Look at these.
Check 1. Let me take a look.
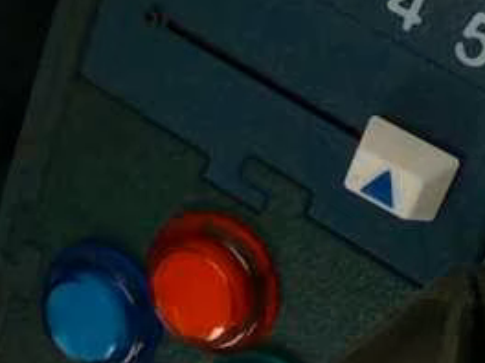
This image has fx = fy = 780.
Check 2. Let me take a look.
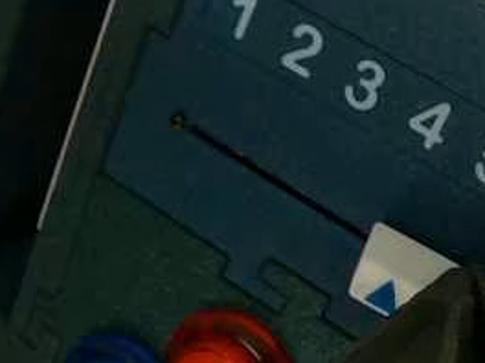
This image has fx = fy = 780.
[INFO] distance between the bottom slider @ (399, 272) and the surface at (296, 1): 5.7 centimeters.
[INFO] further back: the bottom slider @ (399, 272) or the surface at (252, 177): The surface at (252, 177).
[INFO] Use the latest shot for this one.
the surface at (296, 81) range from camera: 15.8 centimeters.
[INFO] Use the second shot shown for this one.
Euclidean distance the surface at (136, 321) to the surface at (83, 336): 1.6 centimeters.
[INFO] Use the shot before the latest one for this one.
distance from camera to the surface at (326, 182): 16.1 centimeters.
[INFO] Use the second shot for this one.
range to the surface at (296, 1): 15.5 centimeters.
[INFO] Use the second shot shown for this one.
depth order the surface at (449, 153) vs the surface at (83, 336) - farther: The surface at (83, 336).
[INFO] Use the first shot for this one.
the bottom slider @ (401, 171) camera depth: 13.6 centimeters.
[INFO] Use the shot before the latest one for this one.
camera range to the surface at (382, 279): 15.9 centimeters.
